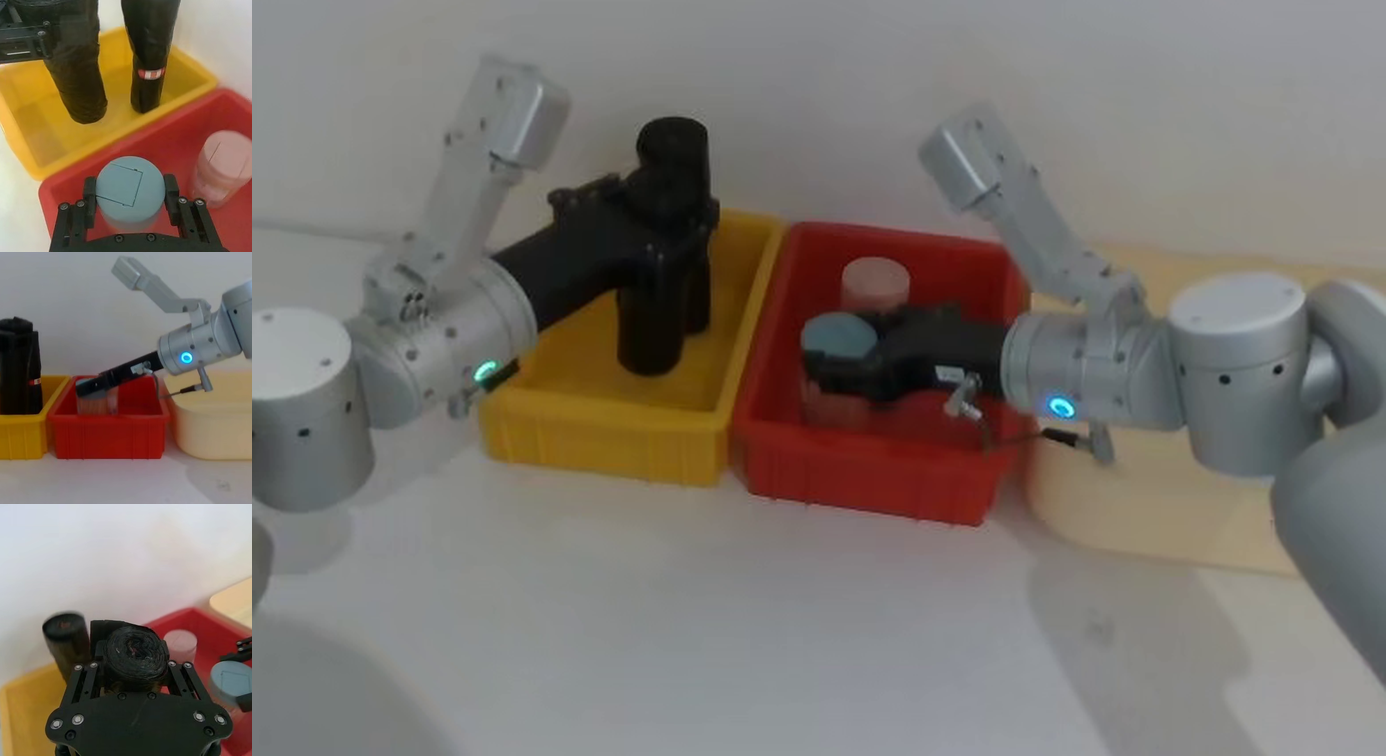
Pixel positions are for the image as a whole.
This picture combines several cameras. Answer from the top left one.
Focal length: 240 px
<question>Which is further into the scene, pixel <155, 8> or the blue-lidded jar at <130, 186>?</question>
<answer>Pixel <155, 8> is the farther one.</answer>
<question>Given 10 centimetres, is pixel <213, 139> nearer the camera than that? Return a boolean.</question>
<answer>false</answer>
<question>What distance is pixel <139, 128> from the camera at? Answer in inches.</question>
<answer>Pixel <139, 128> sits about 9.5 inches away.</answer>
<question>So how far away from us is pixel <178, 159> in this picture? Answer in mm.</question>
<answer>Depth: 292 millimetres.</answer>
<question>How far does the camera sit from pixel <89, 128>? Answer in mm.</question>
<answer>Around 326 millimetres.</answer>
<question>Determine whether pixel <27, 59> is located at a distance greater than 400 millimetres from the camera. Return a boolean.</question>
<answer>false</answer>
